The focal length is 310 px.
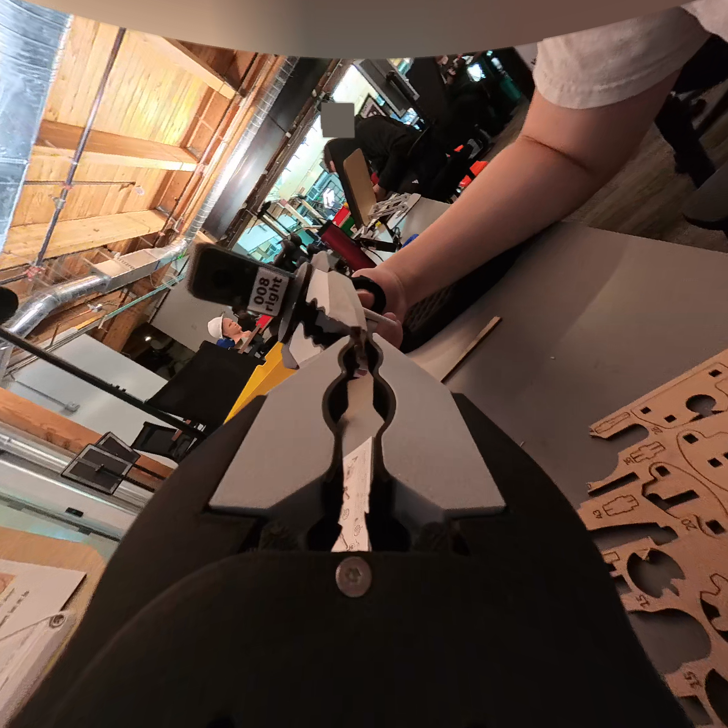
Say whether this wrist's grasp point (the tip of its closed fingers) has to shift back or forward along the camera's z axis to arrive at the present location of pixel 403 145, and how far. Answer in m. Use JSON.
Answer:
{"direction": "forward", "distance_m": 1.681}

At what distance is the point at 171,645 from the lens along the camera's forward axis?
4.3 cm

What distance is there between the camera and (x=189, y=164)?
485.6 cm

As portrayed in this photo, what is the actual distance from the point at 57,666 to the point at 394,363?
0.097 m

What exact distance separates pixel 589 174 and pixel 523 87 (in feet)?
1.340

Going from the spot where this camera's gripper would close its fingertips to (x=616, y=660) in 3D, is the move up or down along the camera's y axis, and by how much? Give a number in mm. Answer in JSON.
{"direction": "down", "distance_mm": 57}

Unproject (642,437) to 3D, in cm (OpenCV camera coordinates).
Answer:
(13.2, 3.5, 14.5)

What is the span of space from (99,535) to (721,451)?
15.440 feet

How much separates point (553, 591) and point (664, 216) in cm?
156.3

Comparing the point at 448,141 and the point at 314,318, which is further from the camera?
the point at 448,141

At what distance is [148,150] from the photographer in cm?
413.6

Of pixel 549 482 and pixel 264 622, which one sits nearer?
pixel 264 622

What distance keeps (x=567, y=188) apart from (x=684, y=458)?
0.275 meters

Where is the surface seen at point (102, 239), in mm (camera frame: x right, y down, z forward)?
(-3599, -1718, 4199)

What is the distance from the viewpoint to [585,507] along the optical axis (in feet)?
0.459

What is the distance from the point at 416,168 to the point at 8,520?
4.769 meters

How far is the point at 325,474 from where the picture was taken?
71 millimetres

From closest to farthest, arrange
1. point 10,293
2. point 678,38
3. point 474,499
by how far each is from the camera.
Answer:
1. point 474,499
2. point 678,38
3. point 10,293

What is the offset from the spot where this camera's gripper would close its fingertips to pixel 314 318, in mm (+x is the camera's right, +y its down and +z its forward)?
(-40, -23, 100)

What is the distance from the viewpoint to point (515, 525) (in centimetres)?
6.1

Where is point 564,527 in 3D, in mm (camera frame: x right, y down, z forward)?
(40, 32, 61)

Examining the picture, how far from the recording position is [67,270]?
4396mm

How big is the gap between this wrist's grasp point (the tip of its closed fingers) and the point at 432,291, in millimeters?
222

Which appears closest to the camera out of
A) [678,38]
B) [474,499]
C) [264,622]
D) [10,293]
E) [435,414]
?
[264,622]

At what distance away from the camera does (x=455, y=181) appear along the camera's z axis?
6.309 ft

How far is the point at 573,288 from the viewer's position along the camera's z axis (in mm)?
235

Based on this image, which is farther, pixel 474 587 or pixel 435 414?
pixel 435 414
